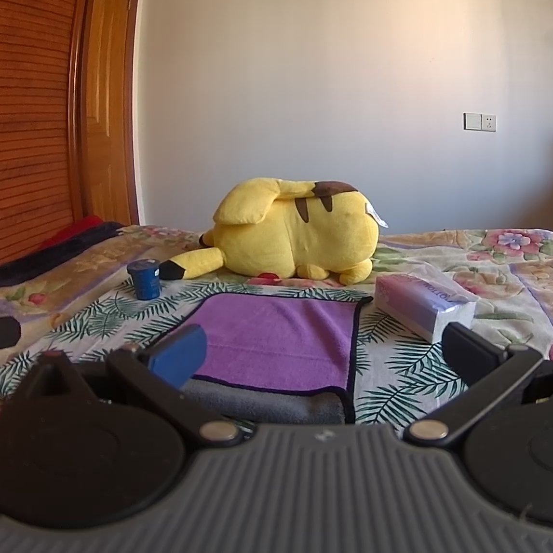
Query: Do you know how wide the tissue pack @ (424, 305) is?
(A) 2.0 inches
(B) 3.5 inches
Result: B
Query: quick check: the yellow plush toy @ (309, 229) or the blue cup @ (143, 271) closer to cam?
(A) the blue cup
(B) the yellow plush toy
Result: A
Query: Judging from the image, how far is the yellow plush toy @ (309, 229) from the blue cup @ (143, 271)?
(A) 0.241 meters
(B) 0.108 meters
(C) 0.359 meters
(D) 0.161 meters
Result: C
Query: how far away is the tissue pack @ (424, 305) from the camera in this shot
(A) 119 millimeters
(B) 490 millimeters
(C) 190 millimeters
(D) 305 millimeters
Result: B
